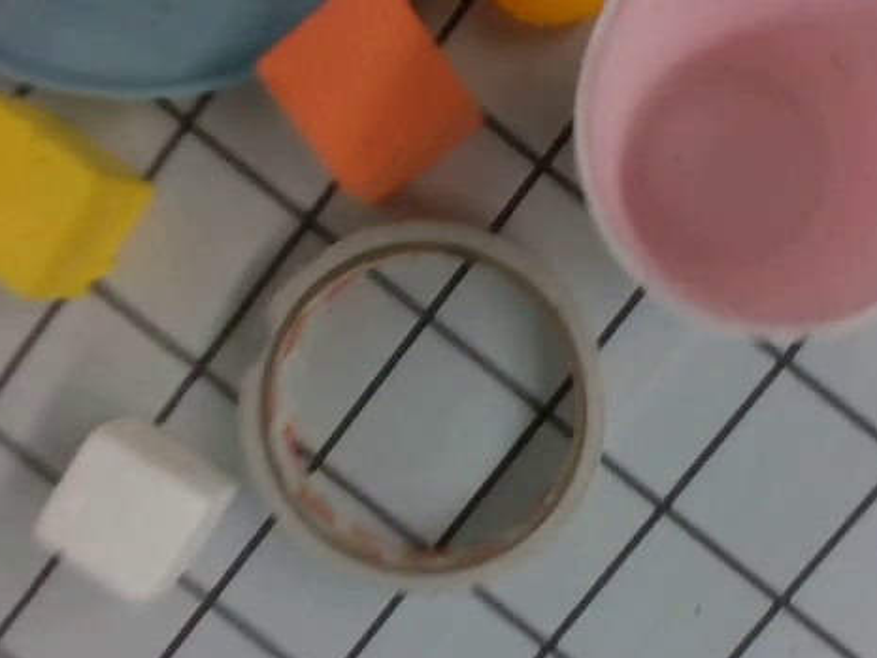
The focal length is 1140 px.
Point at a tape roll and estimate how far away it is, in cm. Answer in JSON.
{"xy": [421, 406], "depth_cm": 31.1}
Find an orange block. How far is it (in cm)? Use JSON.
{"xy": [370, 85], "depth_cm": 27.4}
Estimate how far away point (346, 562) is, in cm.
30.8
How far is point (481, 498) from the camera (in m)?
0.312
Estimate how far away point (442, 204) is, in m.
0.308
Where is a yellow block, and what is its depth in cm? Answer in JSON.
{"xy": [25, 187], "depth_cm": 28.1}
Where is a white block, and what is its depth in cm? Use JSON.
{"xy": [132, 509], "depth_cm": 29.3}
